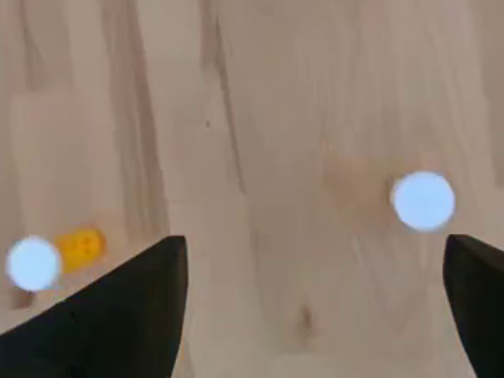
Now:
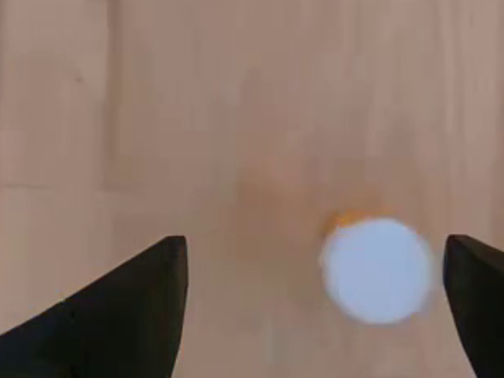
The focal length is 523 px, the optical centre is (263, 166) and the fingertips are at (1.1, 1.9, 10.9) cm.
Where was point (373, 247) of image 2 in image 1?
[418, 186]
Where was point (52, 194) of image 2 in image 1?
[204, 203]
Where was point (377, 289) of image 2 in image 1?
[426, 210]
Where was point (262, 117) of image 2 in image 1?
[331, 126]
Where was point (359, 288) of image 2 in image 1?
[414, 211]
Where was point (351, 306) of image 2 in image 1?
[411, 223]
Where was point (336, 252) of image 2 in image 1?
[397, 194]
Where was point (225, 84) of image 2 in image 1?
[303, 110]
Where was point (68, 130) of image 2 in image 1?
[206, 159]
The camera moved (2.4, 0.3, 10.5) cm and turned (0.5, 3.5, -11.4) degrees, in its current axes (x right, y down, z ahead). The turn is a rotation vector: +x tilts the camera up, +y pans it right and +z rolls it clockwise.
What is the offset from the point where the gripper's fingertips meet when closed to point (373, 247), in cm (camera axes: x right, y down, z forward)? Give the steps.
Same point in image 1: (418, 186)
Lens distortion: small
Corrected for the turn = (418, 186) rotated by (-0.5, -3.5, 11.4) degrees = (377, 217)
Shift in y = 217 - 247 = -30 px
Pixels from centre = 217 - 166 = 51 px
Depth = (focal length × move down - pixels from centre × move ahead) / shift = (523 × 0.3 - 51 × 10.5) / (-30) = (156.9 - 535.5) / (-30) = -378.6 / (-30) = 12.6 cm
Right of the camera = (x - centre x) × depth / focal length = (373 - 263) × 12.6 / 523 = 2.7 cm
Down from the camera = (y - centre y) × depth / focal length = (247 - 166) × 12.6 / 523 = 2.0 cm
Offset = (right, down, depth) - fingertips = (2.7, 2.0, 12.6) - (1.1, 1.9, 10.9) = (1.6, 0.1, 1.7) cm
Between the fingers? no
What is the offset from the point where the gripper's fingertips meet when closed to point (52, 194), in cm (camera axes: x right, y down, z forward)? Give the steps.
Same point in image 1: (204, 203)
Lens distortion: small
Corrected for the turn = (204, 203) rotated by (-0.5, -3.5, 11.4) degrees = (165, 192)
Shift in x = 165 - 52 = 113 px
Pixels from centre = 165 - 263 = -98 px
Depth = (focal length × move right - pixels from centre × move ahead) / shift = (523 × 2.4 - (-98) × 10.5) / 113 = (1255.2 - (-1029)) / 113 = 2284.2 / 113 = 20.2 cm
Right of the camera = (x - centre x) × depth / focal length = (52 - 263) × 20.2 / 523 = -8.1 cm
Down from the camera = (y - centre y) × depth / focal length = (194 - 166) × 20.2 / 523 = 1.1 cm
Offset = (right, down, depth) - fingertips = (-8.1, 1.1, 20.2) - (1.1, 1.9, 10.9) = (-9.2, -0.8, 9.3) cm
Between the fingers? no
